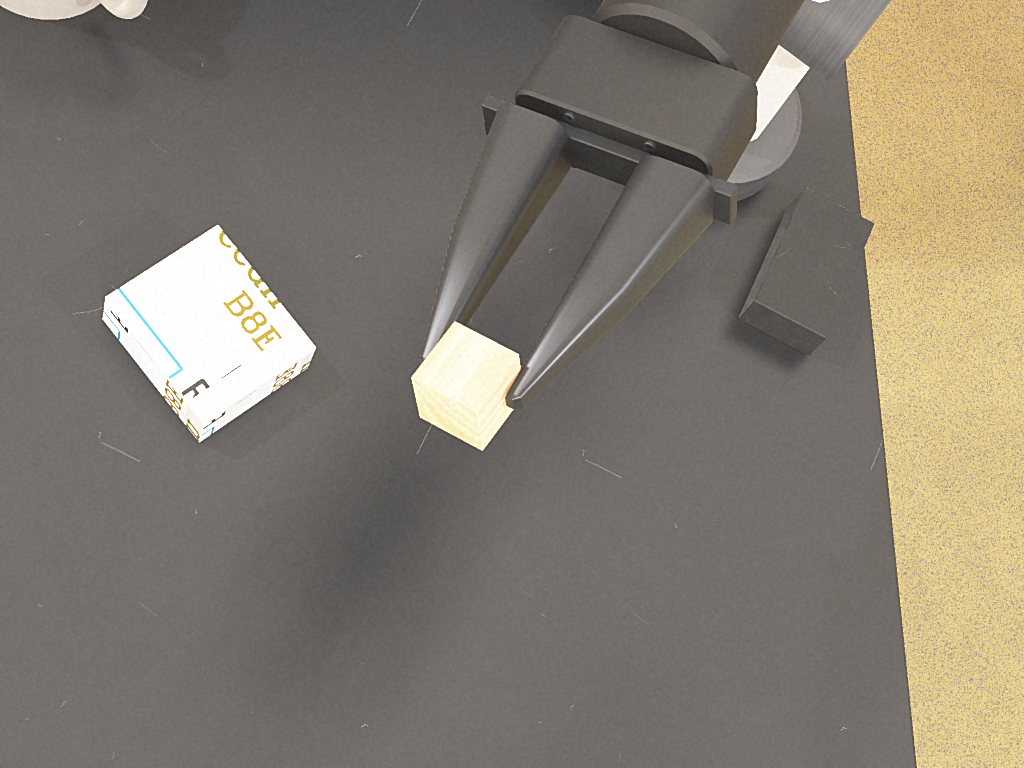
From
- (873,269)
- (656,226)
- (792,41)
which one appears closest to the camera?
(656,226)

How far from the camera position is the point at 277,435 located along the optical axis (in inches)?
42.67

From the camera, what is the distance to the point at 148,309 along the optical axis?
41.62 inches

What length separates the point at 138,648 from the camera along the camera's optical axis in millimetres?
1031

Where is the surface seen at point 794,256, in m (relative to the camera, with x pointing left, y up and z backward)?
(-0.154, 0.070, -1.156)

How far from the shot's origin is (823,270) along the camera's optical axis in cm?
115.7

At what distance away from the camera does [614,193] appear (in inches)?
46.30

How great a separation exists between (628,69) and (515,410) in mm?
334

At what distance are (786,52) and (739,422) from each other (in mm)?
205

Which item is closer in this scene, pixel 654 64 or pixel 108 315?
pixel 654 64

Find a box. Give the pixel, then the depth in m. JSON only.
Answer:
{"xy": [208, 332], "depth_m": 1.060}

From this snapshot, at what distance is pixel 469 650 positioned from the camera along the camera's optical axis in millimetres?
1068

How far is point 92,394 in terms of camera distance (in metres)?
1.07

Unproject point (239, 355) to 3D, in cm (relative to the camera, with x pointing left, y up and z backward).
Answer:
(13.6, 1.4, -106.0)

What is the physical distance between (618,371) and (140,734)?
1.043 ft

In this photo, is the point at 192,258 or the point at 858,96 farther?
the point at 858,96

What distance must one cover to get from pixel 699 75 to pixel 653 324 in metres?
0.35

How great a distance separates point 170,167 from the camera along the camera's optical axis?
3.677 feet
